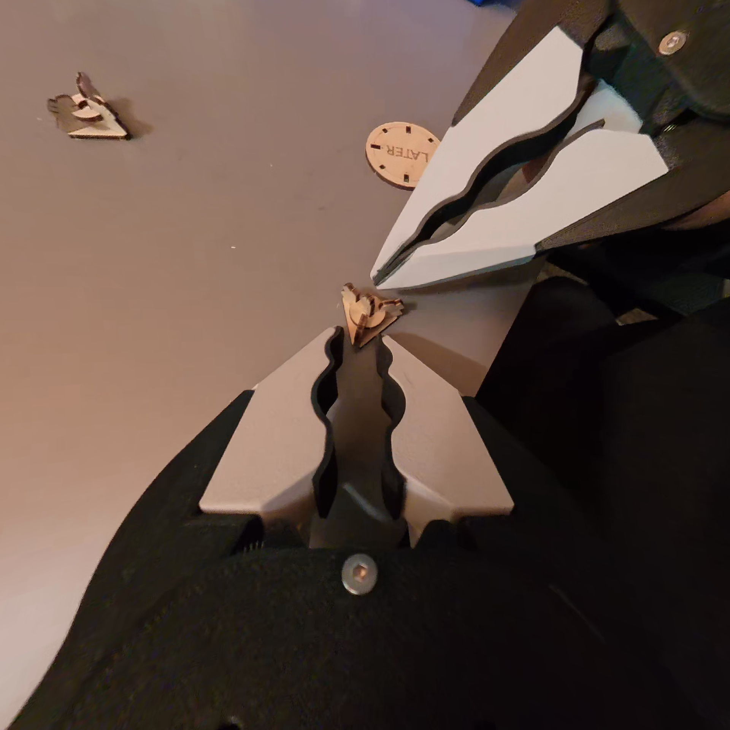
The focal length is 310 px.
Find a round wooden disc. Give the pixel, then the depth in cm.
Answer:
(401, 156), 19.3 cm

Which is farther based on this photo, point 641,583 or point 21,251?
point 21,251

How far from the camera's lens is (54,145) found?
0.16m

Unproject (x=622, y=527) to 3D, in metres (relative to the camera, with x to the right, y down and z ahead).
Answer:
(0.103, 0.065, 0.122)

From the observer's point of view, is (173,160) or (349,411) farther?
(173,160)

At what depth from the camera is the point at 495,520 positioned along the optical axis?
62 millimetres

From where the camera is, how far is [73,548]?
11.4 centimetres

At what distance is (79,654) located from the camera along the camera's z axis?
0.146 ft

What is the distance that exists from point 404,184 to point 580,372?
14.9cm

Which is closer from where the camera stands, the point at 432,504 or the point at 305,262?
the point at 432,504

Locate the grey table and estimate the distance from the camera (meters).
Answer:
(197,276), 0.152 meters

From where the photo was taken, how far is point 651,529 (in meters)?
0.12

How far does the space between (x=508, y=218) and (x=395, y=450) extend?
95 mm

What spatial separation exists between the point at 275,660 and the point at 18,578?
0.14 m

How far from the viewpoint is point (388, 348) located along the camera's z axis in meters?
0.12

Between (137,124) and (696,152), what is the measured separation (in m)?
0.25

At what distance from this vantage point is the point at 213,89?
18.7 centimetres

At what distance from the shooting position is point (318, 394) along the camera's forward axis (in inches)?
3.83

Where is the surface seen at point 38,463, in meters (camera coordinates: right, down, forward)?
(-0.128, 0.039, 0.120)
